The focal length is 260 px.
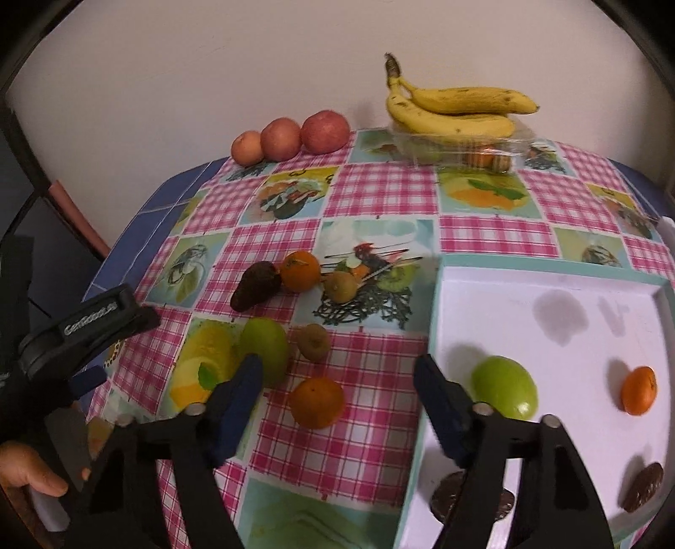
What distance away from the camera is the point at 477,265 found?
0.178 m

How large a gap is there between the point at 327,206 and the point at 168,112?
53.7cm

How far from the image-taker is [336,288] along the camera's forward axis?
7.92 inches

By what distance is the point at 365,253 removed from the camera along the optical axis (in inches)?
9.34

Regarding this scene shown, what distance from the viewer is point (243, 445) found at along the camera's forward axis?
164 millimetres

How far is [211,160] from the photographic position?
1.731 feet

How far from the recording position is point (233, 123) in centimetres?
43.9

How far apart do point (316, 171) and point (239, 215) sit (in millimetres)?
125

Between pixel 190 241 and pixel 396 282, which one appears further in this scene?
pixel 190 241

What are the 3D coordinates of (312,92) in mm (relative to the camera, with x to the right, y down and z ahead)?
(-42, -354, 364)

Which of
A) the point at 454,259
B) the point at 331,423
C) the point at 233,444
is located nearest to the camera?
the point at 233,444

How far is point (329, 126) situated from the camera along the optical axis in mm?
335

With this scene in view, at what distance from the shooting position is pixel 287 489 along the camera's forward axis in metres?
0.140

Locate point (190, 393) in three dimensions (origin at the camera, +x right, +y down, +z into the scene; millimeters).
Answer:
(-137, 97, 200)

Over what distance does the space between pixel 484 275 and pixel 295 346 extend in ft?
0.533

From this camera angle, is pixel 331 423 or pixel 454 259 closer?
pixel 331 423

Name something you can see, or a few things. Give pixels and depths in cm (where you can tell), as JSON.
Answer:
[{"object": "green apple", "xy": [267, 353], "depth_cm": 17.3}, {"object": "dark avocado", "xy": [256, 285], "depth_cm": 21.8}, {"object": "white tray", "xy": [549, 296], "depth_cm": 16.2}, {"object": "orange", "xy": [317, 402], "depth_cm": 14.7}, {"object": "clear plastic box", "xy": [460, 148]}, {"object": "kiwi", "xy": [313, 341], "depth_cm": 18.1}]

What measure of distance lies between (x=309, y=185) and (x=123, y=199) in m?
0.885
